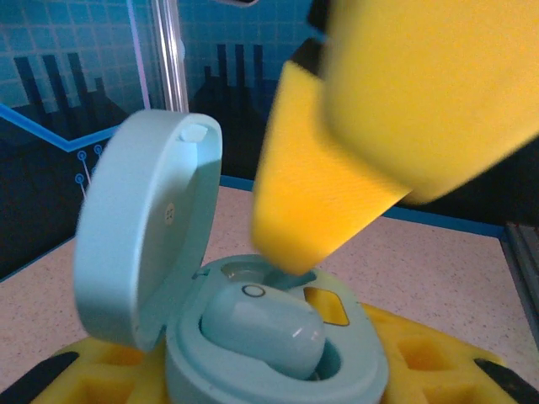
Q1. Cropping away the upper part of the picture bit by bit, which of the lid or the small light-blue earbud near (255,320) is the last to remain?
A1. the small light-blue earbud

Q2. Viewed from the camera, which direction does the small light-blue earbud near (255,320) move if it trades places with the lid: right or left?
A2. left

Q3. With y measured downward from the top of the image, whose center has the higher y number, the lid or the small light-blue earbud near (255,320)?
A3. the small light-blue earbud

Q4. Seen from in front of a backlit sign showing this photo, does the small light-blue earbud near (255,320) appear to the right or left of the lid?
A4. right

